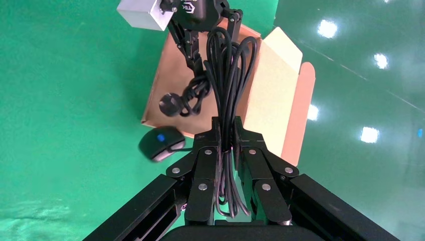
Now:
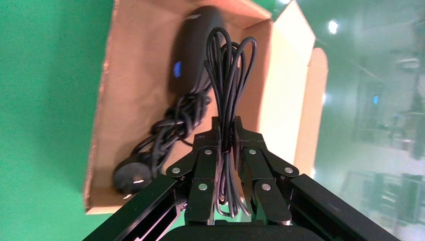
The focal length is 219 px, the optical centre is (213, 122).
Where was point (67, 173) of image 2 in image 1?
[134, 108]
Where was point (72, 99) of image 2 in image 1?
[143, 71]
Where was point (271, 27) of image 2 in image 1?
[261, 43]
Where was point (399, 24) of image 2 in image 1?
[403, 53]
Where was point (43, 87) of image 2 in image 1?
[131, 63]
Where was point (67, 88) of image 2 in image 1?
[141, 65]
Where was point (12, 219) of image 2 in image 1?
[108, 124]
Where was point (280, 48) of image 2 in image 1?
[269, 57]
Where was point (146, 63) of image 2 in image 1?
[182, 58]
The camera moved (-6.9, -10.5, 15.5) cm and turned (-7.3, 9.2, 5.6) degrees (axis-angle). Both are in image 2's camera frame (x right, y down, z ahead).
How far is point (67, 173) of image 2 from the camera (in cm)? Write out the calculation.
Match in image 1: (134, 108)
Lens distortion: small
Without the rotation = (134, 108) rotated by (7.3, -9.2, -5.6) degrees = (87, 88)
Disparity in y = 88 - 173 = -85 px
Pixels from centre = 88 - 122 = -34 px
Depth = (focal length × move down - pixels from centre × move ahead) / disparity = (219 × (-10.5) - (-34) × 15.5) / (-85) = (-2299.5 - (-527)) / (-85) = -1772.5 / (-85) = 20.9 cm
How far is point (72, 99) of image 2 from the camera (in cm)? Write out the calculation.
Match in image 1: (143, 71)
Lens distortion: small
Without the rotation = (143, 71) rotated by (7.3, -9.2, -5.6) degrees = (91, 45)
Disparity in y = 45 - 99 = -54 px
Pixels from centre = 45 - 122 = -77 px
Depth = (focal length × move down - pixels from centre × move ahead) / disparity = (219 × (-10.5) - (-77) × 15.5) / (-54) = (-2299.5 - (-1193.5)) / (-54) = -1106 / (-54) = 20.5 cm
